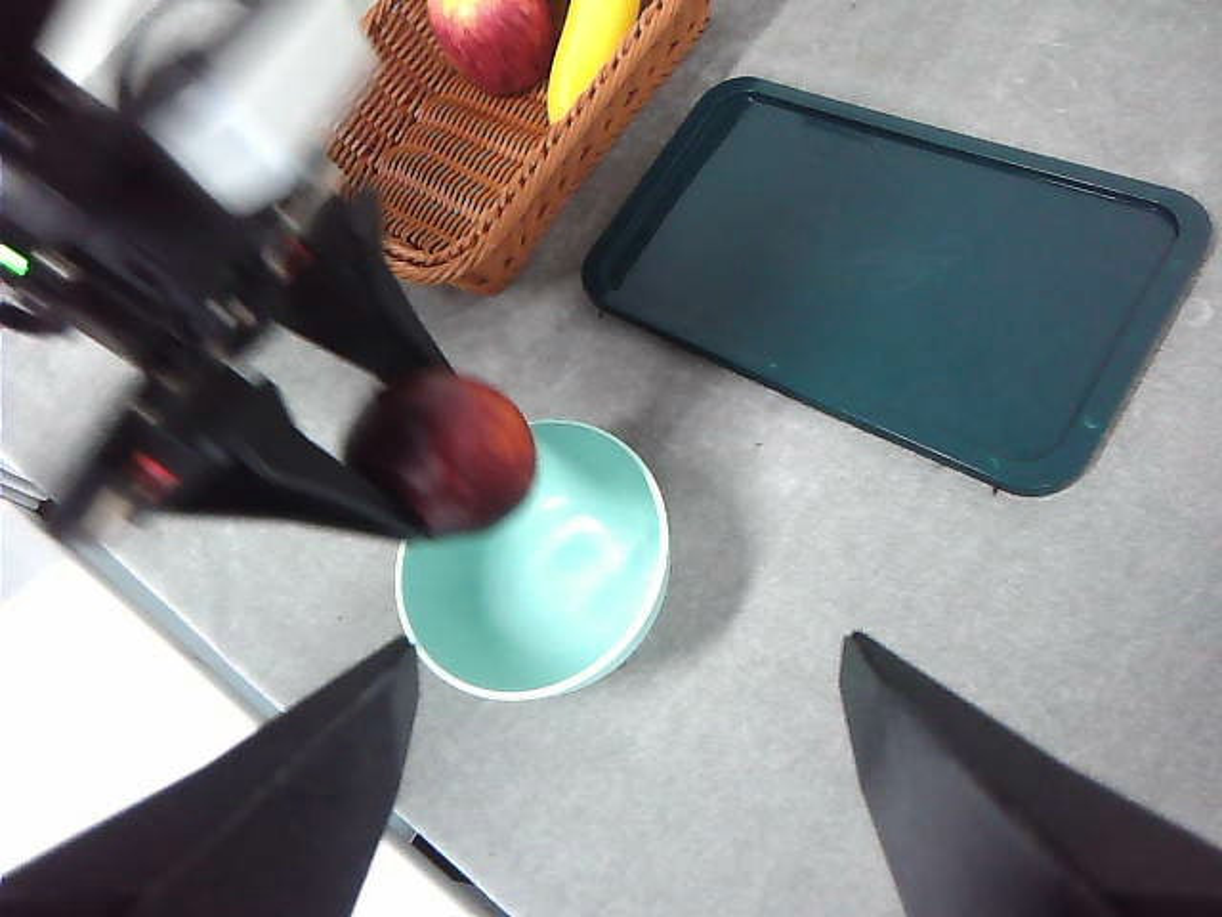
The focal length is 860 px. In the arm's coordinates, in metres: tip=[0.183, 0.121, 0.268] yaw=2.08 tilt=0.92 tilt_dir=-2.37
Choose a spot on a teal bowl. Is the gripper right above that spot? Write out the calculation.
Teal bowl: at (545, 575)
Spot straight below the gripper: (831, 837)
Gap right in the image ~ -0.120 m
Gap up in the image ~ 0.115 m
Image right, in the arm's axes = (cos(yaw), sin(yaw)) = (cos(2.08), sin(2.08)) = (-0.487, 0.873)
Image up, in the arm's axes = (-sin(yaw), cos(yaw)) = (-0.873, -0.487)
Move = gap right * image right + gap up * image up = -0.120 * (-0.487, 0.873) + 0.115 * (-0.873, -0.487) = (-0.042, -0.161) m
New position = tip + move = (0.183, 0.121) + (-0.042, -0.161) = (0.141, -0.040) m
Length of the move = sqrt((-0.042)**2 + (-0.161)**2) = 0.166 m
Lined up (within 0.02 m)? 0.166 >= 0.02, so no
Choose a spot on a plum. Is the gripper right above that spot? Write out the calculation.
Plum: at (447, 449)
Spot straight below the gripper: (831, 837)
Gap right in the image ~ -0.087 m
Gap up in the image ~ 0.095 m
Image right, in the arm's axes = (cos(yaw), sin(yaw)) = (cos(2.08), sin(2.08)) = (-0.487, 0.873)
Image up, in the arm's axes = (-sin(yaw), cos(yaw)) = (-0.873, -0.487)
Move = gap right * image right + gap up * image up = -0.087 * (-0.487, 0.873) + 0.095 * (-0.873, -0.487) = (-0.041, -0.122) m
New position = tip + move = (0.183, 0.121) + (-0.041, -0.122) = (0.142, -0.001) m
Length of the move = sqrt((-0.041)**2 + (-0.122)**2) = 0.129 m
Lined up (within 0.02 m)? 0.129 >= 0.02, so no
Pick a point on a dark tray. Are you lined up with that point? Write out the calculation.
Dark tray: at (900, 266)
Spot straight below the gripper: (831, 837)
Gap right in the image ~ 0.062 m
Gap up in the image ~ 0.251 m
Image right, in the arm's axes = (cos(yaw), sin(yaw)) = (cos(2.08), sin(2.08)) = (-0.487, 0.873)
Image up, in the arm's axes = (-sin(yaw), cos(yaw)) = (-0.873, -0.487)
Move = gap right * image right + gap up * image up = 0.062 * (-0.487, 0.873) + 0.251 * (-0.873, -0.487) = (-0.249, -0.068) m
New position = tip + move = (0.183, 0.121) + (-0.249, -0.068) = (-0.066, 0.053) m
Length of the move = sqrt((-0.249)**2 + (-0.068)**2) = 0.258 m
Lined up (within 0.02 m)? 0.258 >= 0.02, so no
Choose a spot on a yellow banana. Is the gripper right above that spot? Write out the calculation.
Yellow banana: at (587, 44)
Spot straight below the gripper: (831, 837)
Gap right in the image ~ -0.080 m
Gap up in the image ~ 0.390 m
Image right, in the arm's axes = (cos(yaw), sin(yaw)) = (cos(2.08), sin(2.08)) = (-0.487, 0.873)
Image up, in the arm's axes = (-sin(yaw), cos(yaw)) = (-0.873, -0.487)
Move = gap right * image right + gap up * image up = -0.080 * (-0.487, 0.873) + 0.390 * (-0.873, -0.487) = (-0.302, -0.260) m
New position = tip + move = (0.183, 0.121) + (-0.302, -0.260) = (-0.119, -0.139) m
Length of the move = sqrt((-0.302)**2 + (-0.260)**2) = 0.399 m
Lined up (within 0.02 m)? 0.399 >= 0.02, so no
